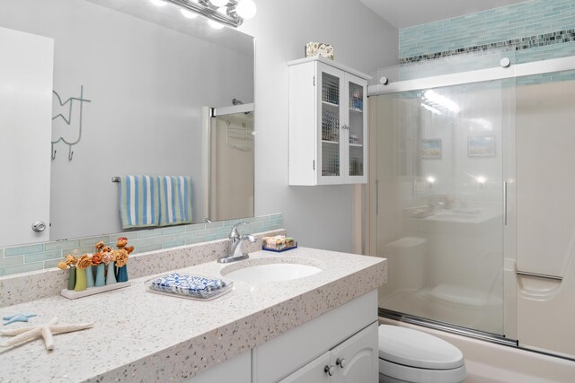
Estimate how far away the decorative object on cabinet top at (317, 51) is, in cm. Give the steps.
Edges: (304, 49), (333, 51)
Physical span ≈ 16.4 cm
Span in the image = √((333 - 304)² + (51 - 49)²) = 29 px
Focal length ≈ 390 px
Depth = focal length · physical span / span in the image = 390 · 16.4 / 29 = 220.6 cm
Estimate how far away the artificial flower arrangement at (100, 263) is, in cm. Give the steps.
Edges: (57, 267), (134, 249)
Physical span ≈ 24.4 cm
Span in the image = √((134 - 57)² + (267 - 249)²) = 79 px
Depth = focal length · physical span / span in the image = 390 · 24.4 / 79 = 120.5 cm
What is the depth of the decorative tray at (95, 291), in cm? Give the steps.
Edges: (60, 293), (130, 285)
Physical span ≈ 21.4 cm
Span in the image = √((130 - 60)² + (293 - 285)²) = 70 px
Depth = focal length · physical span / span in the image = 390 · 21.4 / 70 = 119.2 cm
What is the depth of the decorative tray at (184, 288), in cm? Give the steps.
Edges: (148, 280), (228, 292)
Physical span ≈ 24.5 cm
Span in the image = √((228 - 148)² + (292 - 280)²) = 81 px
Depth = focal length · physical span / span in the image = 390 · 24.5 / 81 = 118.0 cm
